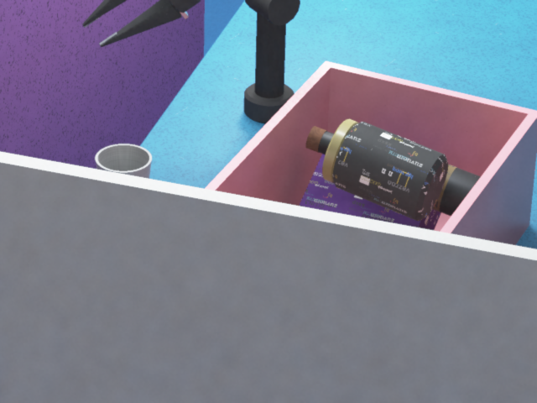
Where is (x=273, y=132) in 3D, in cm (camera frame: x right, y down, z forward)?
(0.6, -8.7, 292.3)

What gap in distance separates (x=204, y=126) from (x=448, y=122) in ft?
1.320

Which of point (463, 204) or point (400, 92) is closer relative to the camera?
point (463, 204)

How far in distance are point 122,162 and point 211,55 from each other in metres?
0.464

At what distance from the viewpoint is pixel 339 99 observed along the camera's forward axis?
308.2 cm

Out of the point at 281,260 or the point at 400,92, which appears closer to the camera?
the point at 281,260

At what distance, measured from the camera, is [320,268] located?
2.367 metres

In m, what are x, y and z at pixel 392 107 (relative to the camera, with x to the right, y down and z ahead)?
(0.162, -0.124, 3.052)

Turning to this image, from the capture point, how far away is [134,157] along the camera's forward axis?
3020 millimetres

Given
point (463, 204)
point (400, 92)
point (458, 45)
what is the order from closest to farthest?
point (463, 204)
point (400, 92)
point (458, 45)

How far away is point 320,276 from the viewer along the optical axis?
237.2cm

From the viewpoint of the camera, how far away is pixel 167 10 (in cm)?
304.2

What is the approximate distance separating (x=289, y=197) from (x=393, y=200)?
24.2 cm

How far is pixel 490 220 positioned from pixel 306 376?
0.517 meters

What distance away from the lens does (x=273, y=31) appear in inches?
126.47

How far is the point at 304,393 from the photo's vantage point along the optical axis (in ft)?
8.048

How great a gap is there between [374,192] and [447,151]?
24.2 cm

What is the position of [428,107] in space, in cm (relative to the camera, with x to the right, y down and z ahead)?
(20.8, -12.3, 302.9)

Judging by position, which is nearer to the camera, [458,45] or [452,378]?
[452,378]

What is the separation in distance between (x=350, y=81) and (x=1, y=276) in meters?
0.729

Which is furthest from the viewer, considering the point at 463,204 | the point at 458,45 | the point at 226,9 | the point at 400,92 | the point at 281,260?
the point at 226,9

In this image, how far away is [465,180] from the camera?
289.6 centimetres

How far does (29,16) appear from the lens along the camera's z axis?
3428 millimetres
